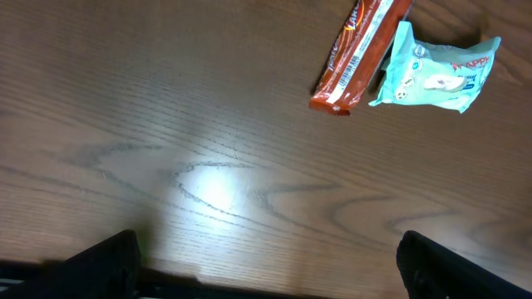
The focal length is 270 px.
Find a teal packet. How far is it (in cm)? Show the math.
Pixel: (436, 74)
Endpoints: (385, 63), (485, 80)
Size in pixels = √((485 − 385)² + (80 − 63)²) = 101 px
Real size ≈ 10.5 cm
Depth = focal length × real size ÷ size in pixels = 270 × 10.5 ÷ 101 = 28.1 cm
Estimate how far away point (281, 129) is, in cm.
31.0
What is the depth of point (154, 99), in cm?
28.1
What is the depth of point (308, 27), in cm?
27.0
